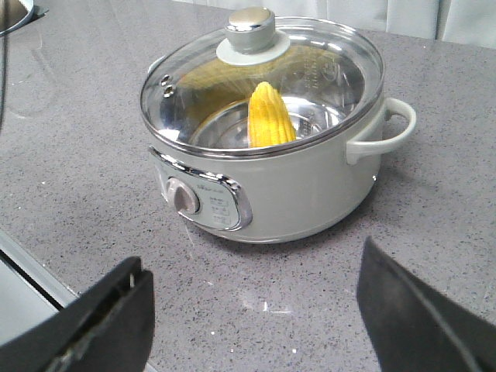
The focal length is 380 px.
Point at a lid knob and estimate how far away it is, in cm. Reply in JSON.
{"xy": [250, 29], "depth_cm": 32.9}
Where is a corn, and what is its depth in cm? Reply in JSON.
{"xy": [271, 128], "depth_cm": 38.9}
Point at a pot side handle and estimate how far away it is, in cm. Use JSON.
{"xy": [359, 149], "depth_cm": 31.1}
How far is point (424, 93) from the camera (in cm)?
54.6
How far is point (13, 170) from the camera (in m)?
0.565
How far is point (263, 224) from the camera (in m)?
0.350
